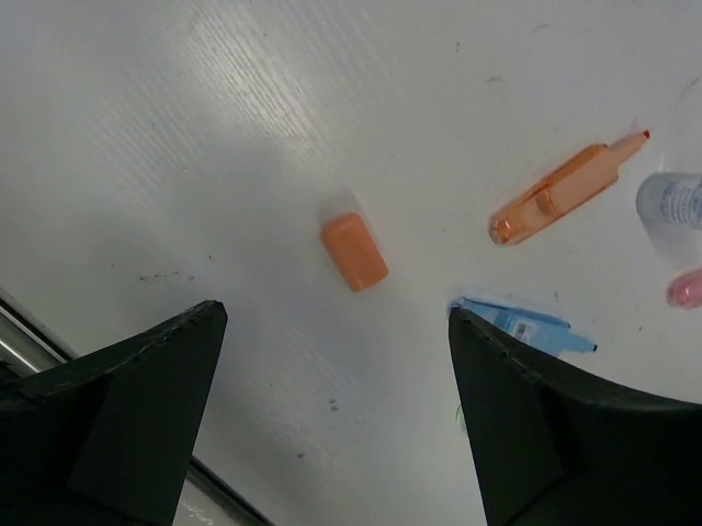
Any idea how far point column 347, row 499 is from the orange cap at column 353, row 250? Use a full sentence.
The estimated distance from the orange cap at column 353, row 250 to point column 347, row 499 is 6.9 inches.

Hey, which is nearer the camera, point column 167, row 420 or point column 108, row 221? Use a full sentence.
Checking point column 167, row 420 against point column 108, row 221, the one with less depth is point column 167, row 420.

Would you say the orange cap at column 353, row 250 lies more than 6 inches from where the camera is?
Yep.

